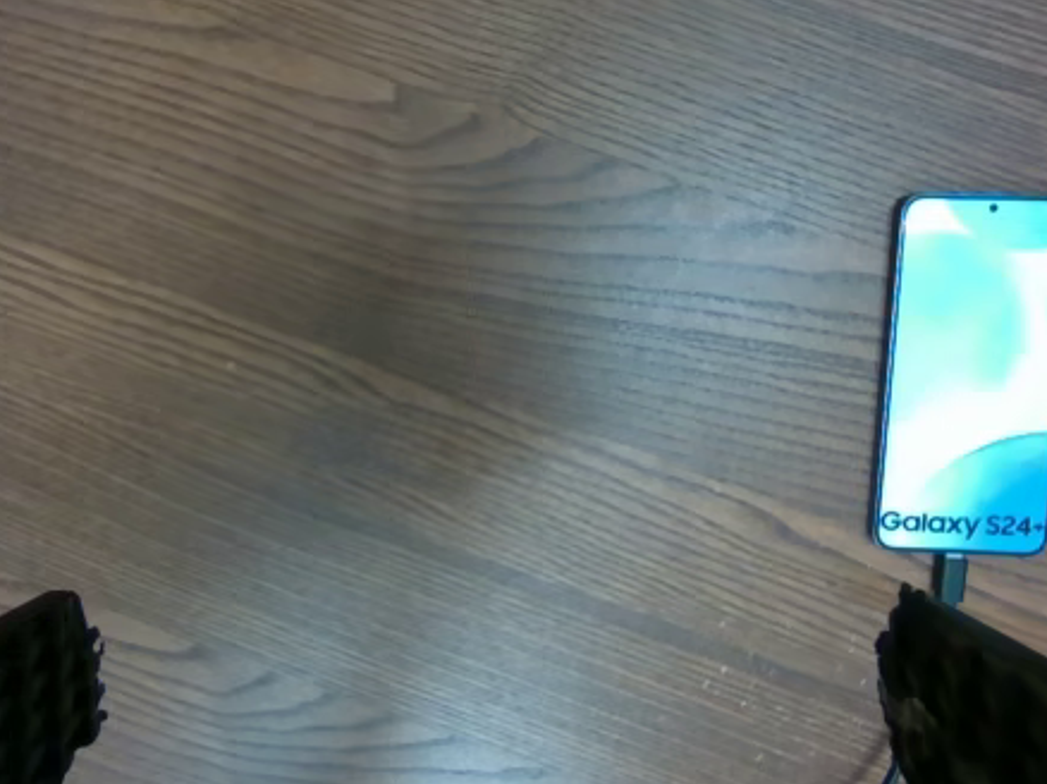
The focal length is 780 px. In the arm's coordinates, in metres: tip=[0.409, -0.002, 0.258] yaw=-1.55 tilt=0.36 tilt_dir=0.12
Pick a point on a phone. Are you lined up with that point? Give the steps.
Phone: at (988, 247)
Spot straight below the gripper: (486, 383)
Offset right in the picture: about 0.213 m
Offset up in the picture: about 0.063 m
Picture right, in the arm's axes = (cos(yaw), sin(yaw)) = (cos(-1.55), sin(-1.55)) = (0.021, -1.000)
Picture up, in the arm's axes = (-sin(yaw), cos(yaw)) = (1.000, 0.021)
Move = offset right * picture right + offset up * picture up = 0.213 * (0.021, -1.000) + 0.063 * (1.000, 0.021) = (0.067, -0.212) m
Goal = tip + move = (0.409, -0.002) + (0.067, -0.212) = (0.476, -0.214) m
Distance to move = sqrt(0.067^2 + (-0.212)^2) = 0.222 m
Lined up (within 0.02 m)? 0.222 >= 0.02, so no
